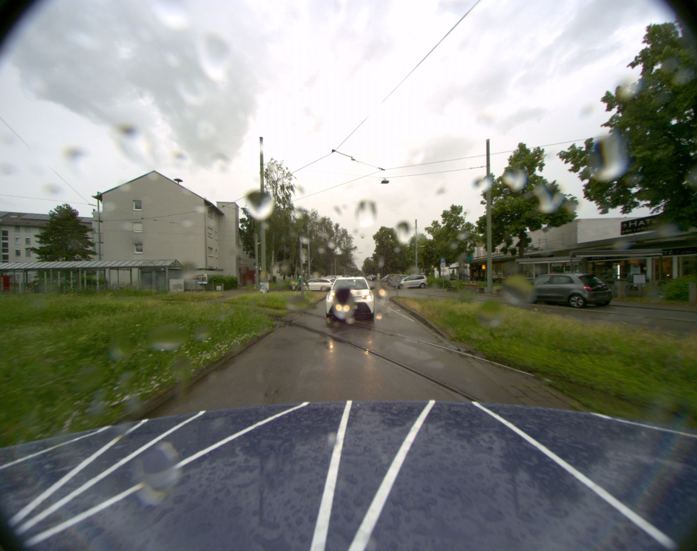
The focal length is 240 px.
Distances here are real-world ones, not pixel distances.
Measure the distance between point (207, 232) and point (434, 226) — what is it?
118ft

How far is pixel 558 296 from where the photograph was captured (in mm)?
11257

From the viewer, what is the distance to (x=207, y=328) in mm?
5762

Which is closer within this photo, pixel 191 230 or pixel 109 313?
pixel 109 313

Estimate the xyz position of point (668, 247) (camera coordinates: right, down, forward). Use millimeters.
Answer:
(21137, -2063, 16241)

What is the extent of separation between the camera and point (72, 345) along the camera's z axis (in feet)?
13.8

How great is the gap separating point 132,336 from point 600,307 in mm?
16533

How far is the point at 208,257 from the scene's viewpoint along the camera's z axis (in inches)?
1266

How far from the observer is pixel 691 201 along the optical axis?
9979 mm

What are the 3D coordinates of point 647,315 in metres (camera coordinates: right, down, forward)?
(10.94, 1.36, 8.99)

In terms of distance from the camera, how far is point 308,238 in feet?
140

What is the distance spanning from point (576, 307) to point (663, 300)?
471 centimetres

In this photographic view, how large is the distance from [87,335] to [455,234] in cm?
3433

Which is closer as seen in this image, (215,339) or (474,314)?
(215,339)

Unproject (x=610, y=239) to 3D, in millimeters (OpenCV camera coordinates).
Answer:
(19657, -2920, 18458)

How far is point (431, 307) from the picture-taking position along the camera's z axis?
29.8 ft

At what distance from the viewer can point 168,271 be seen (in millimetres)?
22731

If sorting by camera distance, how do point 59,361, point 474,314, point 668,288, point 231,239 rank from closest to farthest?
point 59,361 → point 474,314 → point 668,288 → point 231,239

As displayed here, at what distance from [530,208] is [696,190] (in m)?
9.76

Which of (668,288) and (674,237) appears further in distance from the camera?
(674,237)

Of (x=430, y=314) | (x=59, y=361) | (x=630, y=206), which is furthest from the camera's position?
(x=630, y=206)

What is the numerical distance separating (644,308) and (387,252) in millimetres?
47858

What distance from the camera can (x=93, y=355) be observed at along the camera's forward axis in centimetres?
354
